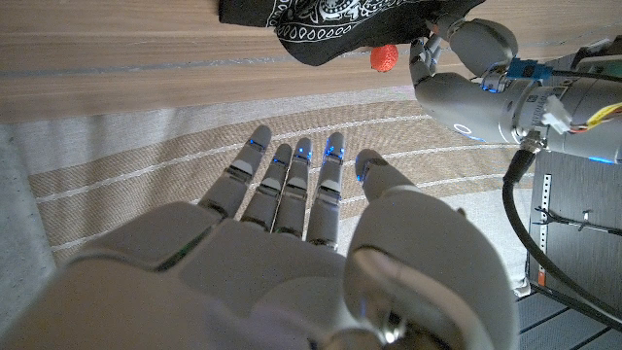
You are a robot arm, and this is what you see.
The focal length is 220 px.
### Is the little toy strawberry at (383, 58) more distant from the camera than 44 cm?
Nope.

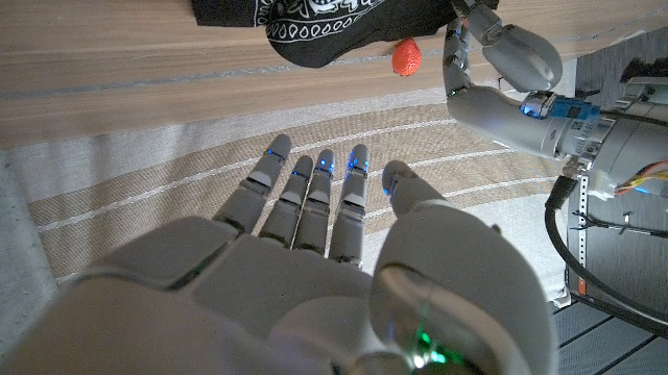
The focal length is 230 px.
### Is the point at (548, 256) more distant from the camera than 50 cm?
Yep.

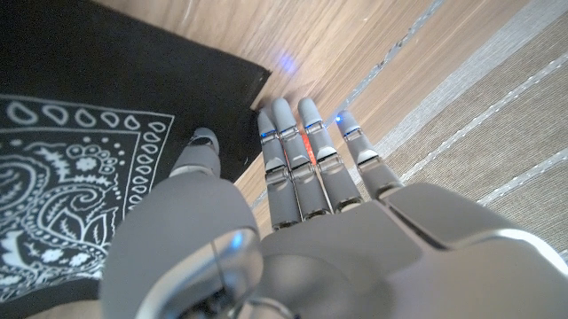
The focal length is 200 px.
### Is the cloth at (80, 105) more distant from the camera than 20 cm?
Nope.

